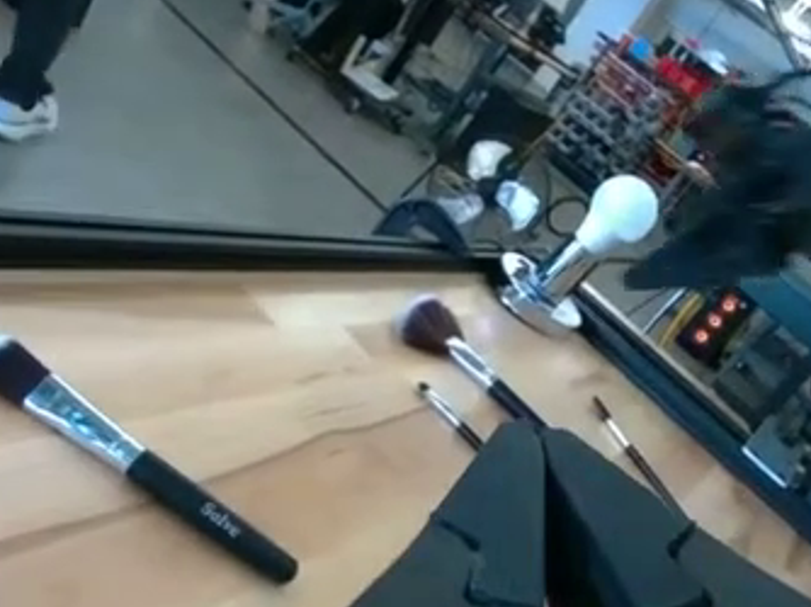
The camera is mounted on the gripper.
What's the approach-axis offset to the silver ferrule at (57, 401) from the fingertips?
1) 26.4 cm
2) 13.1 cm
2)
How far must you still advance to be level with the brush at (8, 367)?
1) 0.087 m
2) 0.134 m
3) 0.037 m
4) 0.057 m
2)
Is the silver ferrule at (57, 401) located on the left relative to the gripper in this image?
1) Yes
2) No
1)
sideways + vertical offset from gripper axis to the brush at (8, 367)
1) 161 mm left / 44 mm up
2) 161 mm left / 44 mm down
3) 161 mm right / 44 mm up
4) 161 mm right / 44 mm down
2)
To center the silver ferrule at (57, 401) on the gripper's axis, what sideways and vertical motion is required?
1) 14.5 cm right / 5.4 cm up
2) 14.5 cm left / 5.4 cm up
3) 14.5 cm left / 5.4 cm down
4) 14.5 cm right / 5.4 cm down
3)
